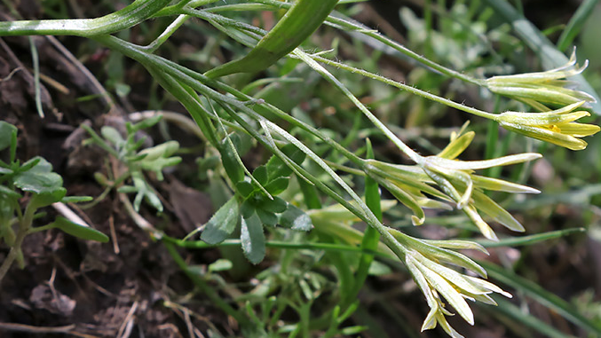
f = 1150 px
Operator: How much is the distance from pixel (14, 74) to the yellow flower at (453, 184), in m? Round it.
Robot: approximately 0.09 m
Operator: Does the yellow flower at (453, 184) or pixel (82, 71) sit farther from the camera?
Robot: pixel (82, 71)
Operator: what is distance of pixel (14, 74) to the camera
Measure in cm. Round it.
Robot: approximately 23 cm
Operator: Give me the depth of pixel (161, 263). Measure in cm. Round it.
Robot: approximately 23 cm
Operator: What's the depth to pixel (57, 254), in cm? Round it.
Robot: approximately 22 cm
